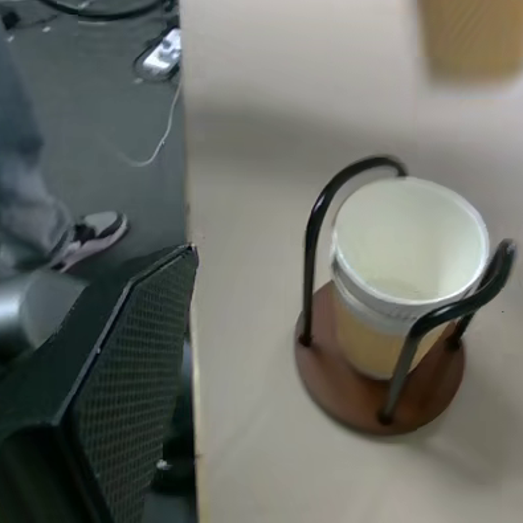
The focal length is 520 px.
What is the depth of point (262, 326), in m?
0.33
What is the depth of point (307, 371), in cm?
30.8
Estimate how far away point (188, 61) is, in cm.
51.4
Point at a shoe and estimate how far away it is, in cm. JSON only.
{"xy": [98, 231], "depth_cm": 125.9}
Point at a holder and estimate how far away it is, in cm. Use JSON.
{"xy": [413, 400], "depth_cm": 29.9}
